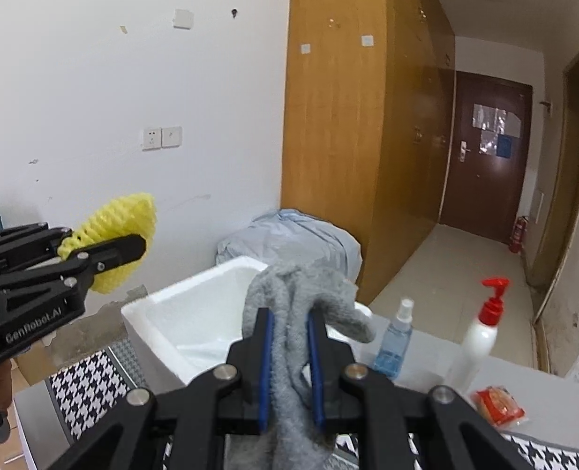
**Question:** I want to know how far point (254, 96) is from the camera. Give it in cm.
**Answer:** 133.5cm

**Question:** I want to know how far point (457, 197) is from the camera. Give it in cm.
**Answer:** 320.1cm

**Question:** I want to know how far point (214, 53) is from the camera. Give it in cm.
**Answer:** 107.1cm

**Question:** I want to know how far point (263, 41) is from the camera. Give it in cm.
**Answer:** 124.9cm

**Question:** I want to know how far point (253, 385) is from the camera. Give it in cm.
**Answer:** 7.5cm

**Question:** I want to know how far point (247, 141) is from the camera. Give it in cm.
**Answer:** 139.7cm

